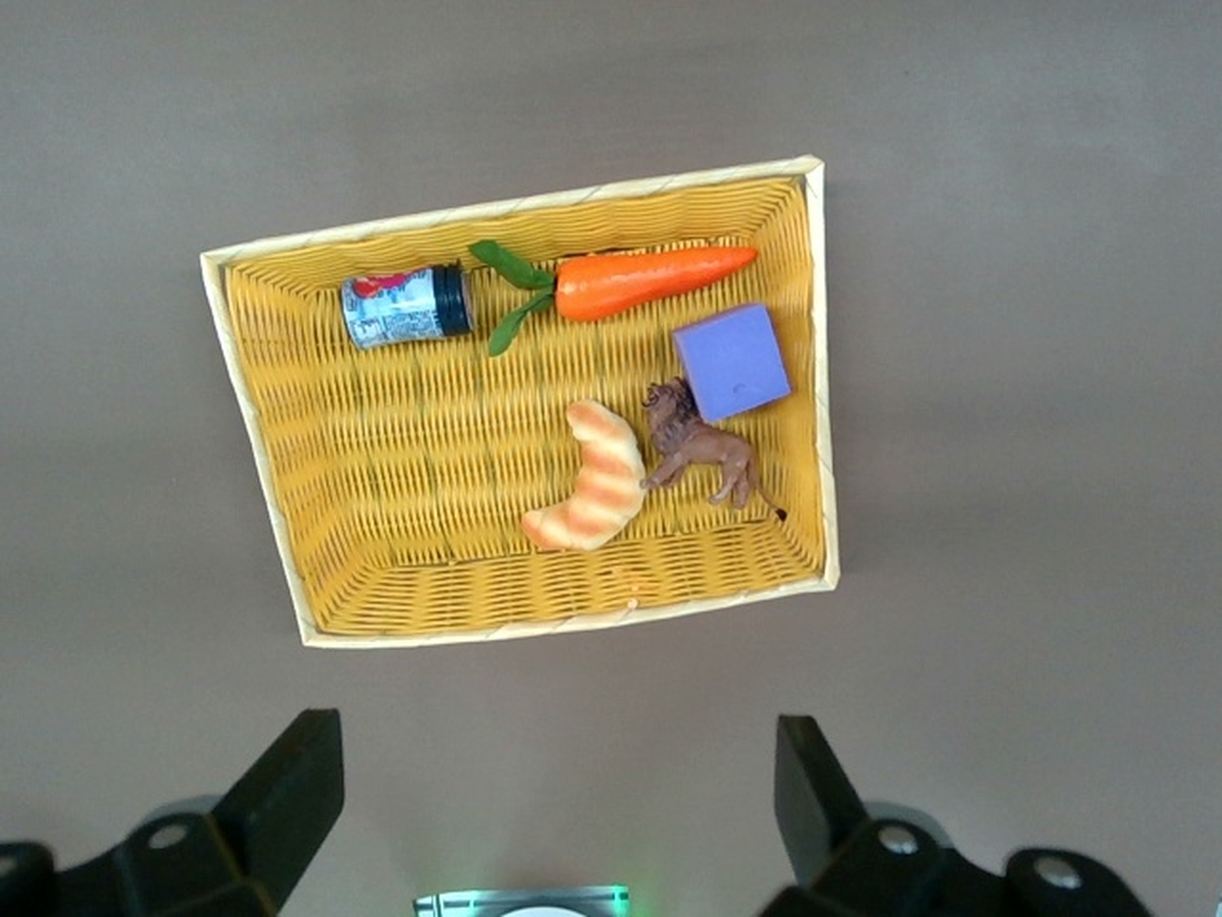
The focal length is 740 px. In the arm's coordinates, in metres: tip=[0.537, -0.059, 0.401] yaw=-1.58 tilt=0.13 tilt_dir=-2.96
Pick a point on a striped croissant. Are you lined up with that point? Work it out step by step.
Striped croissant: at (608, 495)
Spot straight below the gripper: (581, 418)
Offset right in the picture ≈ 0.017 m
Offset up in the picture ≈ -0.054 m
Picture right, in the arm's axes = (cos(yaw), sin(yaw)) = (cos(-1.58), sin(-1.58)) = (-0.009, -1.000)
Picture up, in the arm's axes = (-sin(yaw), cos(yaw)) = (1.000, -0.009)
Move = offset right × picture right + offset up × picture up = 0.017 × (-0.009, -1.000) + (-0.054) × (1.000, -0.009) = (-0.054, -0.017) m
Goal = tip + move = (0.537, -0.059) + (-0.054, -0.017) = (0.483, -0.076) m
Distance to move = √((-0.054)² + (-0.017)²) = 0.057 m
Lined up (within 0.02 m)? 0.057 ≥ 0.02, so no
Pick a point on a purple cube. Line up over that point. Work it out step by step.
Purple cube: at (728, 352)
Spot straight below the gripper: (581, 418)
Offset right in the picture ≈ 0.097 m
Offset up in the picture ≈ 0.049 m
Picture right, in the arm's axes = (cos(yaw), sin(yaw)) = (cos(-1.58), sin(-1.58)) = (-0.009, -1.000)
Picture up, in the arm's axes = (-sin(yaw), cos(yaw)) = (1.000, -0.009)
Move = offset right × picture right + offset up × picture up = 0.097 × (-0.009, -1.000) + 0.049 × (1.000, -0.009) = (0.048, -0.097) m
Goal = tip + move = (0.537, -0.059) + (0.048, -0.097) = (0.585, -0.156) m
Distance to move = √(0.048² + (-0.097)²) = 0.108 m
Lined up before the move (within 0.02 m)? 0.108 ≥ 0.02, so no
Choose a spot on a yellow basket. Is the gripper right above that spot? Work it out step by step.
Yellow basket: at (405, 457)
Spot straight below the gripper: (581, 418)
Offset right in the picture ≈ -0.133 m
Offset up in the picture ≈ -0.031 m
Picture right, in the arm's axes = (cos(yaw), sin(yaw)) = (cos(-1.58), sin(-1.58)) = (-0.009, -1.000)
Picture up, in the arm's axes = (-sin(yaw), cos(yaw)) = (1.000, -0.009)
Move = offset right × picture right + offset up × picture up = -0.133 × (-0.009, -1.000) + (-0.031) × (1.000, -0.009) = (-0.030, 0.133) m
Goal = tip + move = (0.537, -0.059) + (-0.030, 0.133) = (0.507, 0.074) m
Distance to move = √((-0.030)² + 0.133²) = 0.136 m
Lined up (within 0.02 m)? 0.136 ≥ 0.02, so no
